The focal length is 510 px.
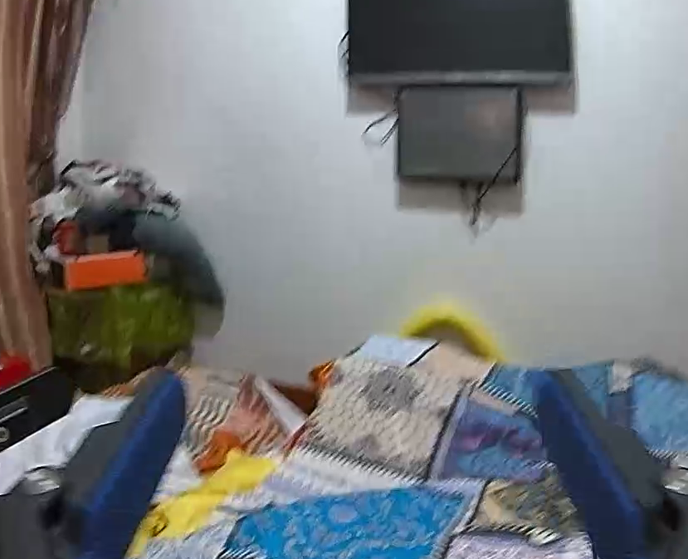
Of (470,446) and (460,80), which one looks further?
(460,80)

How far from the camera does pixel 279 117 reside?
5.842 ft

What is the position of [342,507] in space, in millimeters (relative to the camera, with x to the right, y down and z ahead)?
(-3, 273, 572)

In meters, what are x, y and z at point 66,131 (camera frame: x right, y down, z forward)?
(-1.295, -0.664, 2.065)

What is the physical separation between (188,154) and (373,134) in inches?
30.21

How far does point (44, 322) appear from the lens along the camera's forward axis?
1737 millimetres

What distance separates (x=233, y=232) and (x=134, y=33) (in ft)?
3.41

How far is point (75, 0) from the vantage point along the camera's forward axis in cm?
187.2

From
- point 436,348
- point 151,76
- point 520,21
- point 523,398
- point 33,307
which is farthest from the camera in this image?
point 151,76

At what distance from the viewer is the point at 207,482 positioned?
74.7 centimetres

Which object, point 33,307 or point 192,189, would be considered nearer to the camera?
point 33,307

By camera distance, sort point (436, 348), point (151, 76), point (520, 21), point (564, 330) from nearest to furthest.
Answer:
point (436, 348)
point (520, 21)
point (564, 330)
point (151, 76)

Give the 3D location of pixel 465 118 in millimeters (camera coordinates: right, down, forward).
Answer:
(370, -489, 1482)

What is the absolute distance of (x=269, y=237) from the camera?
1.88 meters

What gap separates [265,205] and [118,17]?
3.930 feet

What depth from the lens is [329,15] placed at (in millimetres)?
1644

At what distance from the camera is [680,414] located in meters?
0.75

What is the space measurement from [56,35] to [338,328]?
176.7cm

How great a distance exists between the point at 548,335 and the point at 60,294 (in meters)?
1.70

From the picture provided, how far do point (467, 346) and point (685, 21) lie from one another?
1325mm

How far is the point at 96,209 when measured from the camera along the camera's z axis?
1.68 meters

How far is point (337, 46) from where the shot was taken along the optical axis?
165.7cm

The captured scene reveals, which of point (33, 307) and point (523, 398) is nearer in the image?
point (523, 398)
